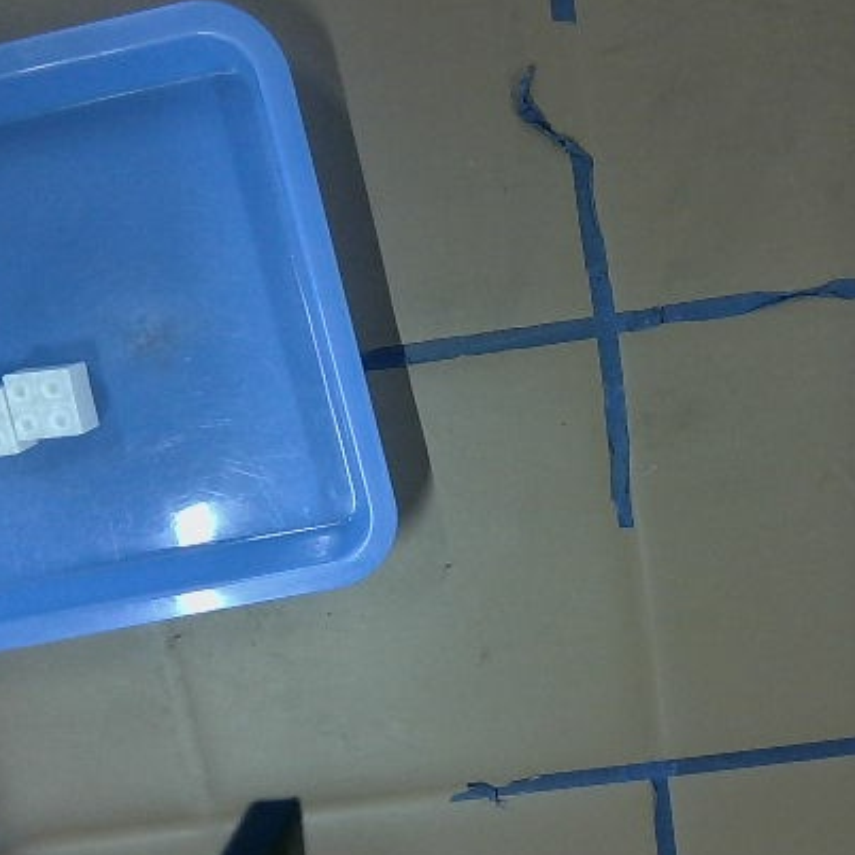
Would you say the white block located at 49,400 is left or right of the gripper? The answer is left.
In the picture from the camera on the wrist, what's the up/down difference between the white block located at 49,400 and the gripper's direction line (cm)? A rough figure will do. Looks like 5 cm up.
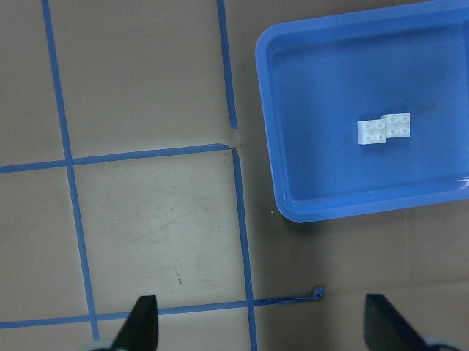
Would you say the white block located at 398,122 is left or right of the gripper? The answer is right.
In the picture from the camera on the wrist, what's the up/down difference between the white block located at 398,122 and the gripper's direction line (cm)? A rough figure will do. Looks like 10 cm up.
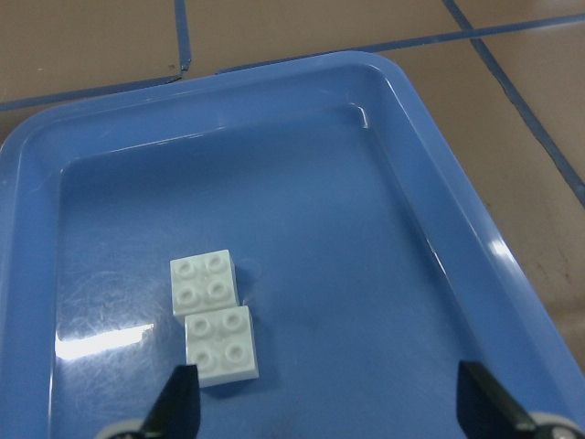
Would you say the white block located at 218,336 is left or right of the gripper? The answer is left.
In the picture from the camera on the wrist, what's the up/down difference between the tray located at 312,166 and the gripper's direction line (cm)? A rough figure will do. Looks like 8 cm up.
